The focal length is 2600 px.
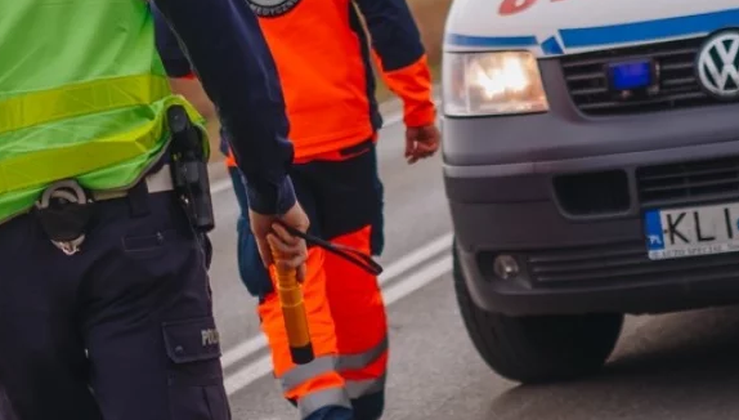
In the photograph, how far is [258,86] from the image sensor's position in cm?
443

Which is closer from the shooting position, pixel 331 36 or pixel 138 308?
pixel 138 308

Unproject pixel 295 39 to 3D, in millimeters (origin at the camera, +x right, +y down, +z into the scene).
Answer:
(-199, -458, 6996)

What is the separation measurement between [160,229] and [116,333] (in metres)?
0.18

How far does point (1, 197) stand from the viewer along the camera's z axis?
14.0ft

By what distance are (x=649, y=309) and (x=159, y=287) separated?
3218mm

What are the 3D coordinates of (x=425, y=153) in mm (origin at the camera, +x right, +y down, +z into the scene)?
(159, -159, 7386)

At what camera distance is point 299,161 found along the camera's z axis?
7.05 metres

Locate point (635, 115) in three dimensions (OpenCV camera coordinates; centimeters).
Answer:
(73, -26, 711)

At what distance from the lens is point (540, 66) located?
7.23 metres

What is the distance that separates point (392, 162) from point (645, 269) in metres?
8.65

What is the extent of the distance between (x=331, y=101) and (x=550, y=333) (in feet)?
3.87

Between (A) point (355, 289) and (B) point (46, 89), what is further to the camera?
(A) point (355, 289)

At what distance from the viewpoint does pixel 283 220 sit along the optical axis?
4.60m

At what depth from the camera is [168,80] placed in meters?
4.60

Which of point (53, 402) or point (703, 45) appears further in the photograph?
point (703, 45)

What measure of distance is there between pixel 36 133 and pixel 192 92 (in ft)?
58.0

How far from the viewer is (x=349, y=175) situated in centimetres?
710

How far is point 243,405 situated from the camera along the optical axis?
27.4 ft

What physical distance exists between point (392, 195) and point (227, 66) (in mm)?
9489

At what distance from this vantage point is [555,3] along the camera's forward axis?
7.26 metres
